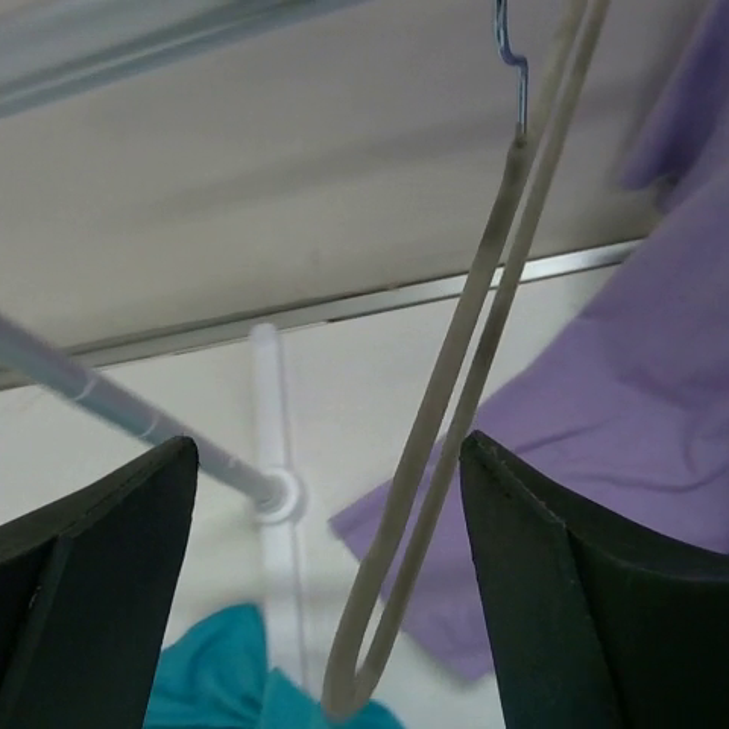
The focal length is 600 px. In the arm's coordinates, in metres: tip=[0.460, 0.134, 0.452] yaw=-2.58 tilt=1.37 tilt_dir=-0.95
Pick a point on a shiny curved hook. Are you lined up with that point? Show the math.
Shiny curved hook: pixel (521, 99)
Where the gripper would land, going straight down: (481, 610)
Gap right in the image ≈ 0.086 m
Gap up in the image ≈ 0.342 m
Image right, in the arm's axes = (cos(yaw), sin(yaw)) = (cos(-2.58), sin(-2.58)) = (-0.846, -0.533)
Image up, in the arm's axes = (-sin(yaw), cos(yaw)) = (0.533, -0.846)
Move = gap right × image right + gap up × image up = 0.086 × (-0.846, -0.533) + 0.342 × (0.533, -0.846) = (0.110, -0.335) m
New position = tip + move = (0.460, 0.134) + (0.110, -0.335) = (0.570, -0.201) m
Length of the move = √(0.110² + (-0.335)²) = 0.353 m
Lined up (within 0.02 m)? 0.353 ≥ 0.02, so no
